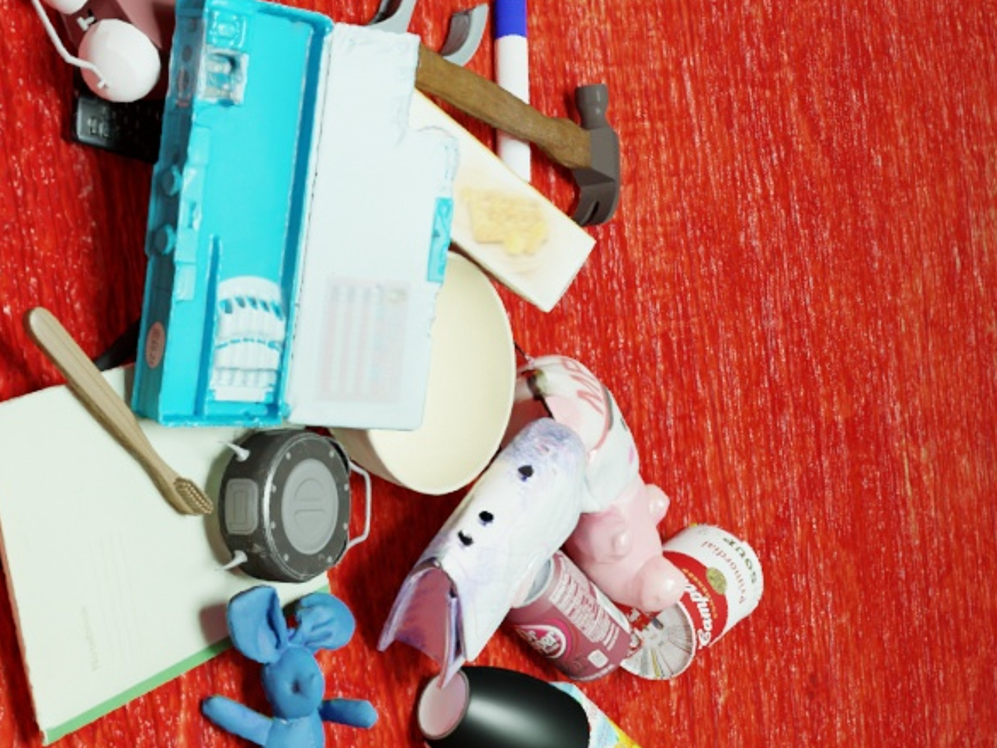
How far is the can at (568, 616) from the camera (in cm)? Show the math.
Endpoints: (535, 579), (627, 657)
Actual size ≈ 8.7 cm
Apparent size = √((627 − 535)² + (657 − 579)²) = 121 px
Focal length ≈ 1560 px
Depth = focal length × actual size / apparent size = 1560 × 8.7 / 121 = 112.2 cm
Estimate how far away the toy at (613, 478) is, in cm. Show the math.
Endpoints: (564, 355), (642, 613)
Actual size ≈ 19.4 cm
Apparent size = √((642 − 564)² + (613 − 355)²) = 270 px
Depth = focal length × actual size / apparent size = 1560 × 19.4 / 270 = 112.1 cm
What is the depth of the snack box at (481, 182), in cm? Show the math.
Endpoints: (337, 26), (566, 290)
Actual size ≈ 21.9 cm
Apparent size = √((566 − 337)² + (290 − 26)²) = 349 px
Depth = focal length × actual size / apparent size = 1560 × 21.9 / 349 = 97.9 cm
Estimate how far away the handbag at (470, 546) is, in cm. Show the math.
Endpoints: (555, 420), (381, 650)
Actual size ≈ 18.8 cm
Apparent size = √((555 − 381)² + (650 − 420)²) = 288 px
Depth = focal length × actual size / apparent size = 1560 × 18.8 / 288 = 101.8 cm
